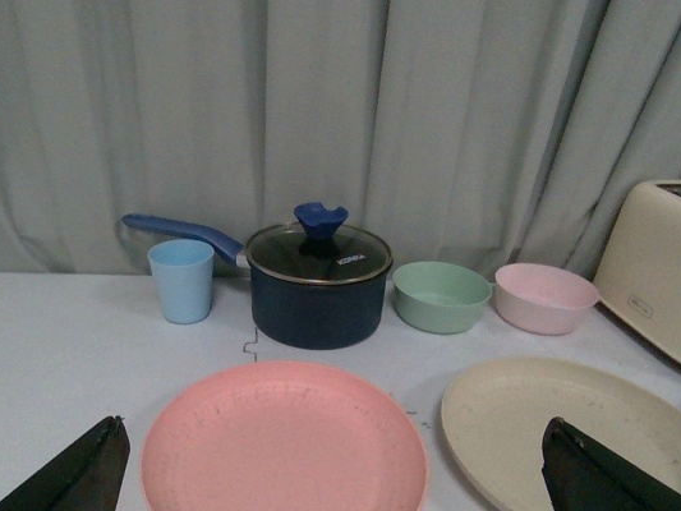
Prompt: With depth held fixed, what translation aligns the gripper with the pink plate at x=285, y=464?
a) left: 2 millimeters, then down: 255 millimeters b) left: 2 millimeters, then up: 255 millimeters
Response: a

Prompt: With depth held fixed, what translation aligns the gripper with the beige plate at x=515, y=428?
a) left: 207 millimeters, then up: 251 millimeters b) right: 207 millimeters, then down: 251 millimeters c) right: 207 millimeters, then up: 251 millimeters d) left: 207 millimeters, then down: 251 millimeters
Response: b

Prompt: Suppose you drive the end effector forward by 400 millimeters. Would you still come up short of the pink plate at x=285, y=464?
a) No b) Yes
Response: a

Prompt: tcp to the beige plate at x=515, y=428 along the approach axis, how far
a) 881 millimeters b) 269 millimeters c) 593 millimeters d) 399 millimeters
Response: b

